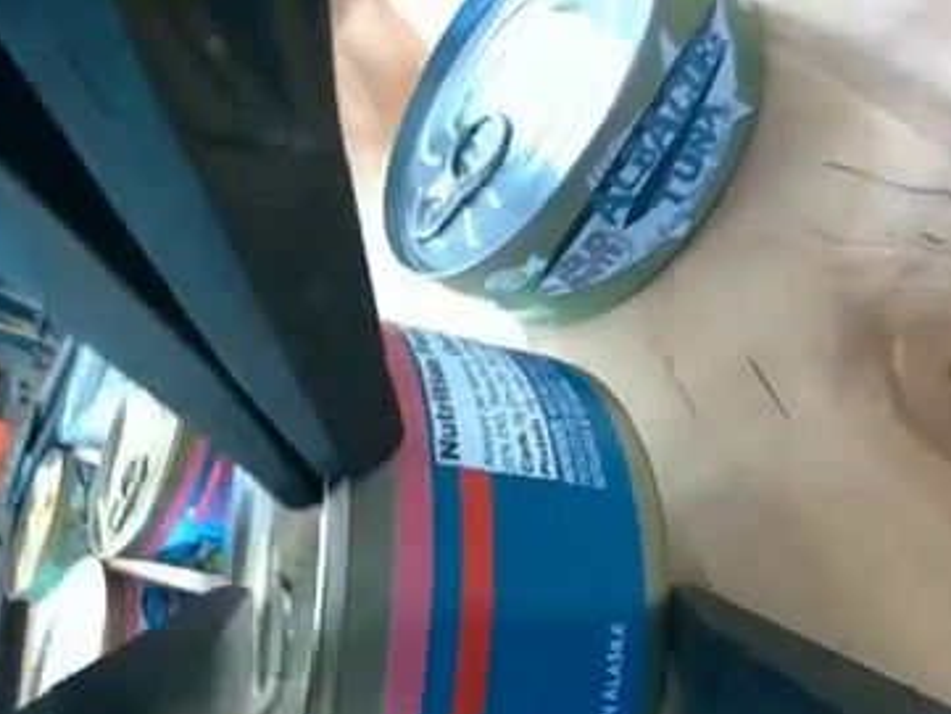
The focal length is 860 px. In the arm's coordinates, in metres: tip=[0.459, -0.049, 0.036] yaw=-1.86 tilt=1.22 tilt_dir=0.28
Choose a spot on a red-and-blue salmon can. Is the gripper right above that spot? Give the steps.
Red-and-blue salmon can: pixel (164, 475)
Spot straight below the gripper: (464, 628)
Offset right in the image ≈ -0.149 m
Offset up in the image ≈ 0.104 m
Image right, in the arm's axes = (cos(yaw), sin(yaw)) = (cos(-1.86), sin(-1.86)) = (-0.285, -0.958)
Image up, in the arm's axes = (-sin(yaw), cos(yaw)) = (0.958, -0.285)
Move = offset right · image right + offset up · image up = -0.149 · (-0.285, -0.958) + 0.104 · (0.958, -0.285) = (0.142, 0.113) m
Target = tip + move = (0.459, -0.049) + (0.142, 0.113) = (0.601, 0.064) m
Distance to move = √(0.142² + 0.113²) = 0.181 m
Lined up (within 0.02 m)? 0.181 ≥ 0.02, so no
